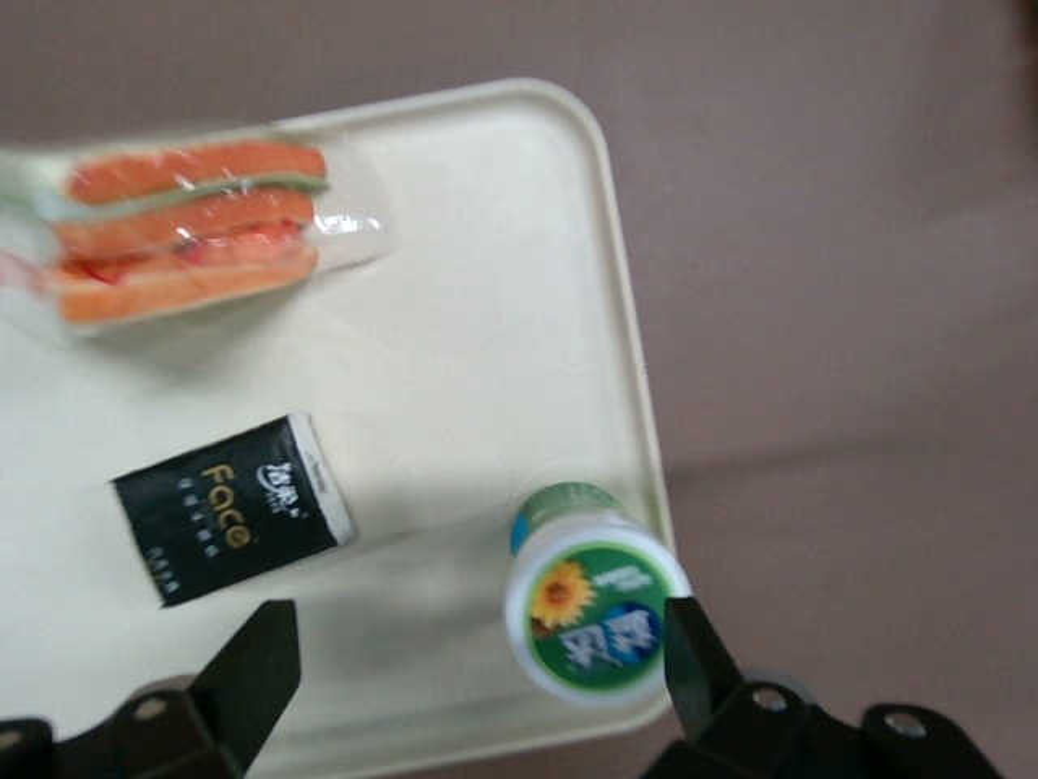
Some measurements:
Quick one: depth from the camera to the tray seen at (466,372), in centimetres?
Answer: roughly 26.0 centimetres
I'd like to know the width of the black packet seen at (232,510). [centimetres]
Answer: roughly 5.2 centimetres
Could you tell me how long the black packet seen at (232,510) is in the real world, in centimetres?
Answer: roughly 7.3 centimetres
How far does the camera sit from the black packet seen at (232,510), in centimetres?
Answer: roughly 23.3 centimetres
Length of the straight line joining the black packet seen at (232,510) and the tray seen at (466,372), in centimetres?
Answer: roughly 10.4 centimetres
